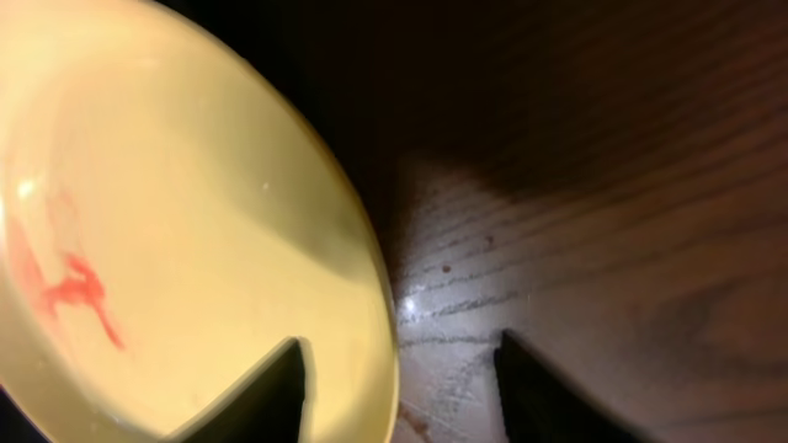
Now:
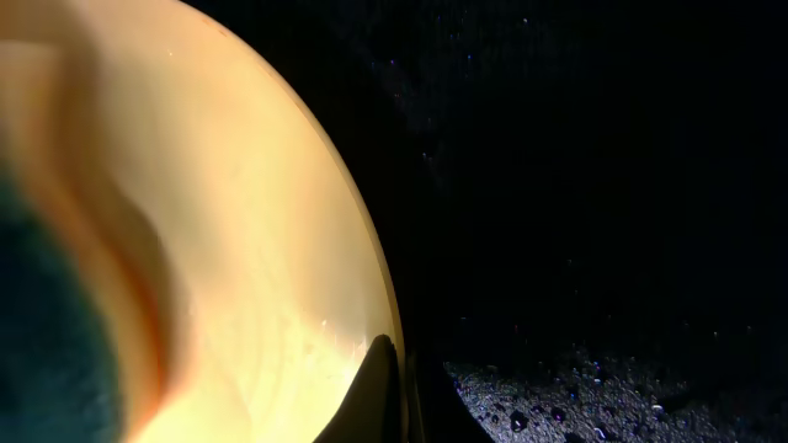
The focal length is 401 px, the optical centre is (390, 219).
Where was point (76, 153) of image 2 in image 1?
out of view
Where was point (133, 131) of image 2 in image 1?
out of view
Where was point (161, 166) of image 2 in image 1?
out of view
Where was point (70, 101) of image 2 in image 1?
out of view
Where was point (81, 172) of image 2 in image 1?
out of view
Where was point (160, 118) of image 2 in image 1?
out of view
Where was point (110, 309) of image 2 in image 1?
out of view
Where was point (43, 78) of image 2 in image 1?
out of view
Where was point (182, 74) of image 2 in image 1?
out of view
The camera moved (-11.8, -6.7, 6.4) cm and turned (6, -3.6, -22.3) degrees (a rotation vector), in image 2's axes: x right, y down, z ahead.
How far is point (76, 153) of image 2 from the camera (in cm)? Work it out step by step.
In image 1: out of view, so can't triangulate
Depth ≈ 12.4 cm
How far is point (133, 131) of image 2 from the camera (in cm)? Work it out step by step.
In image 1: out of view, so can't triangulate
Depth ≈ 11.6 cm
